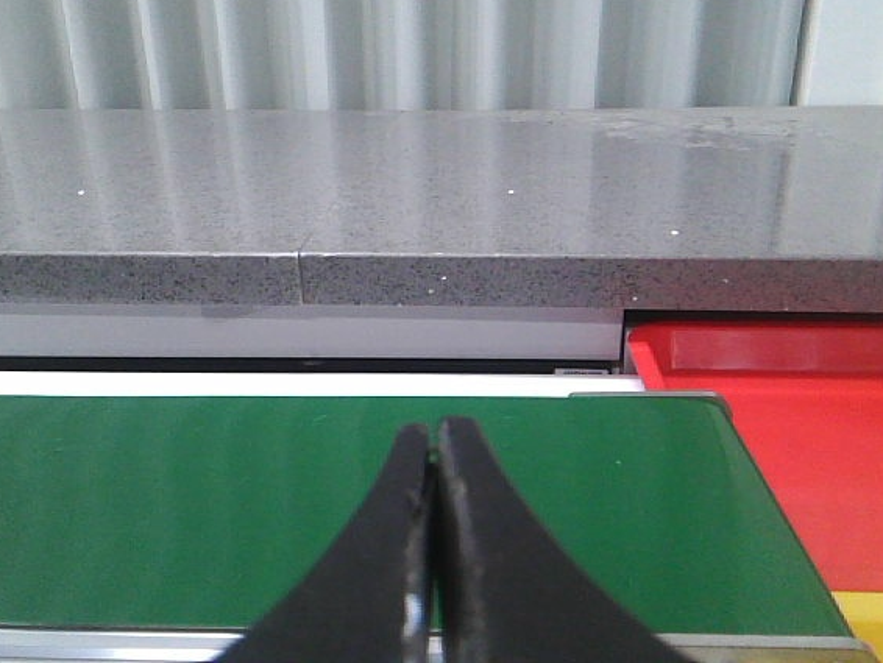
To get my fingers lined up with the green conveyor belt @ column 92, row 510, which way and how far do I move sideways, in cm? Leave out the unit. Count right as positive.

-14.3

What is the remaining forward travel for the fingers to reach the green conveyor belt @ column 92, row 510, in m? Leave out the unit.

0.162

